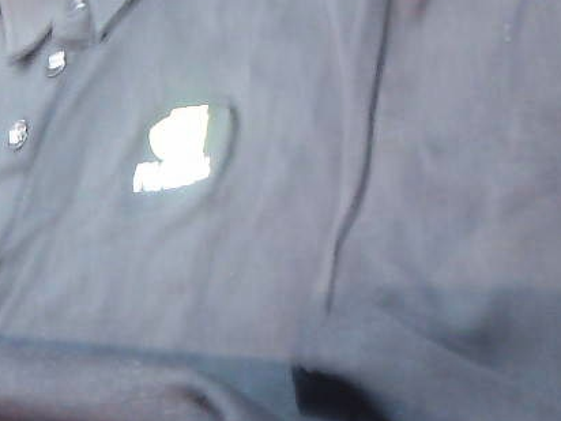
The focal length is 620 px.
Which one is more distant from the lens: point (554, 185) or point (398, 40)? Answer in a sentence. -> Given point (554, 185) and point (398, 40), the farther one from the lens is point (398, 40).
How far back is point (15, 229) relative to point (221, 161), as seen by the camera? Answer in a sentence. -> Taking point (221, 161) as the reference, point (15, 229) is farther away by 5.6 centimetres.
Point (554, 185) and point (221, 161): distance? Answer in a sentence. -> The Euclidean distance from point (554, 185) to point (221, 161) measures 11.8 centimetres.
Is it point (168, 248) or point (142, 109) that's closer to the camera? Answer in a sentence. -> Between point (168, 248) and point (142, 109), the one that comes first in depth is point (168, 248).
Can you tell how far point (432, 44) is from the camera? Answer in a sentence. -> Point (432, 44) appears at a camera distance of 19.4 centimetres.
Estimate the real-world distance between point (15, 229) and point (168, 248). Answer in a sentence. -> Between point (15, 229) and point (168, 248), the distance is 9.8 centimetres.
